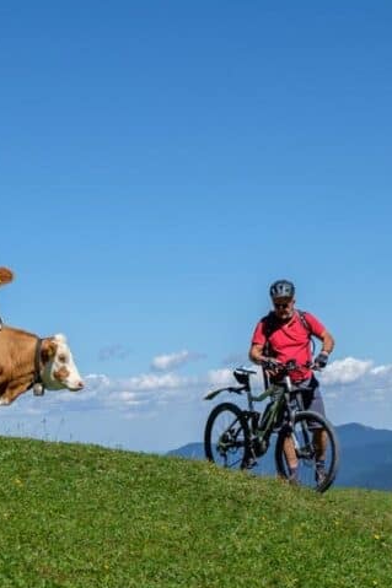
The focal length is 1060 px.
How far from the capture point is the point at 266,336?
19.1 meters

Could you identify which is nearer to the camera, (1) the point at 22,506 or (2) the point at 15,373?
(1) the point at 22,506

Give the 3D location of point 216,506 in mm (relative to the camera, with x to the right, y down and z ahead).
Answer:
(315, 3208, 16002)

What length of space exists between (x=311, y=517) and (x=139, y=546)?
3.69m

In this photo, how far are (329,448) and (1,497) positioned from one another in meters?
6.13

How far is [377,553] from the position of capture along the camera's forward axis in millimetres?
15035

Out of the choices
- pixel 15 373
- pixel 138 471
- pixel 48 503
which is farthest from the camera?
pixel 15 373

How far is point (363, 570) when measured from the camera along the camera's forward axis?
13.9m

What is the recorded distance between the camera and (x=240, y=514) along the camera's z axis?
15.7 meters

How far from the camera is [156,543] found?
45.0ft

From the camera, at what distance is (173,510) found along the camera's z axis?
15449 mm

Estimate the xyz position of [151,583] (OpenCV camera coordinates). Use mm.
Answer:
(-507, 3326, 12159)

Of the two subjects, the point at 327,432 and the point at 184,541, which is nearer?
the point at 184,541

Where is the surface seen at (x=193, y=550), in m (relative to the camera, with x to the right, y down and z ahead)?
(-0.03, 3.32, 13.69)

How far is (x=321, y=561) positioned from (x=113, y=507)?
3.09 metres

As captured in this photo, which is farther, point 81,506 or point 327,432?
point 327,432

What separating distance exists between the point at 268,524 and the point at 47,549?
12.5 feet

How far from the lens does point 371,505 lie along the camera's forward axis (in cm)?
2519

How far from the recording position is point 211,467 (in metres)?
18.8

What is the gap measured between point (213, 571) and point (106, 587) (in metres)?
1.63

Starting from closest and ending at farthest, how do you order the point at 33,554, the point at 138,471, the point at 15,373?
the point at 33,554 < the point at 138,471 < the point at 15,373

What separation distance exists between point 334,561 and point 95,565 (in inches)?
135

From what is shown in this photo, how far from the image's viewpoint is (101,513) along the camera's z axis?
14.7 meters
